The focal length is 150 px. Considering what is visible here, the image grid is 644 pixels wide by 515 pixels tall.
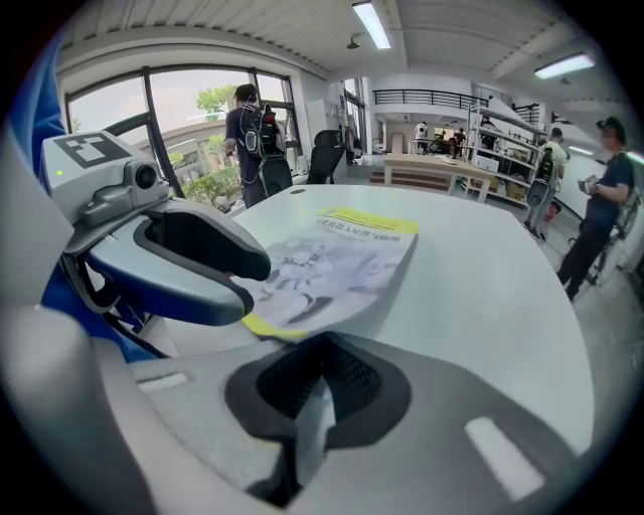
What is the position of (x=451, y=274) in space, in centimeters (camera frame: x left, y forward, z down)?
(-16.2, 15.9, 2.1)

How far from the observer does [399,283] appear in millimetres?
161

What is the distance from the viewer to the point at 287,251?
0.712ft

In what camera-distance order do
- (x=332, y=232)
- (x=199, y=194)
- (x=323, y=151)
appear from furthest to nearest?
(x=199, y=194), (x=323, y=151), (x=332, y=232)

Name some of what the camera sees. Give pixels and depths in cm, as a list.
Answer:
- book (332, 261): 19.3 cm

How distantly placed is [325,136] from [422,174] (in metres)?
3.093

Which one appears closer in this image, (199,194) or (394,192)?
(394,192)

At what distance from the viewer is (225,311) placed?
65mm

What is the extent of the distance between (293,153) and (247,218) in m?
3.334

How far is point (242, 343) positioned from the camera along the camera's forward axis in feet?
0.418

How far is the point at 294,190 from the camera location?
1.770 ft

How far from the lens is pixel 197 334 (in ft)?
0.443

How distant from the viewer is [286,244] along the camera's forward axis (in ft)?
0.759

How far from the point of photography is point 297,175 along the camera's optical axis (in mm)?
2976

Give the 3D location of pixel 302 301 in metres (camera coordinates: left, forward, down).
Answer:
(0.022, 0.151, 0.045)

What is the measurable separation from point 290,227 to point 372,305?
0.756ft

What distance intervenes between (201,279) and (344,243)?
180 millimetres

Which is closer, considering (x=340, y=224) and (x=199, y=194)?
(x=340, y=224)
